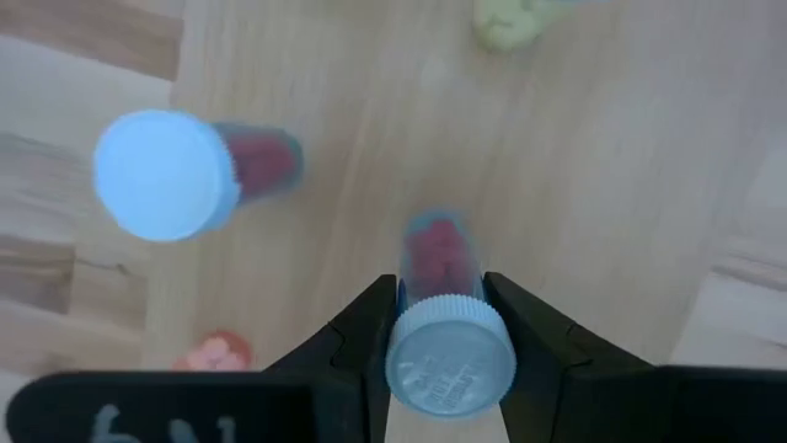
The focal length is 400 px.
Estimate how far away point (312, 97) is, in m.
0.141
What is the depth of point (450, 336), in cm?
7.5
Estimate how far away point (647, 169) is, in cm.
13.6
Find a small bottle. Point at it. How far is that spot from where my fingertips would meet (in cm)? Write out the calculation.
Where the fingertips would meet: at (435, 291), depth ≈ 10.9 cm
Small bottle: at (181, 167), depth ≈ 8.1 cm
Ahead = object depth − fingertip depth = 8.1 − 10.9 = -2.8 cm
Right of the fingertips ≈ -5.5 cm
Down from the fingertips ≈ -3.0 cm
Straight-line distance = √(ahead² + right² + down²) = √((-2.8)² + (-5.5)² + (-3.0)²) = 6.9 cm
